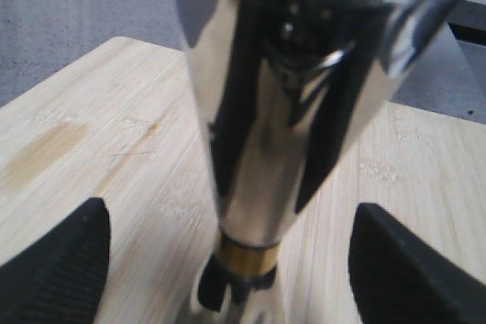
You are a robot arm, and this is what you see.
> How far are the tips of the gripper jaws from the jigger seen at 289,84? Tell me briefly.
The fingertips are 6.6 centimeters from the jigger seen at 289,84.
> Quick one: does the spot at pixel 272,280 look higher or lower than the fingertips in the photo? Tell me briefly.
In the photo, the spot at pixel 272,280 appears lower than the fingertips.
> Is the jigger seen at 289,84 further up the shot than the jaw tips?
Yes.
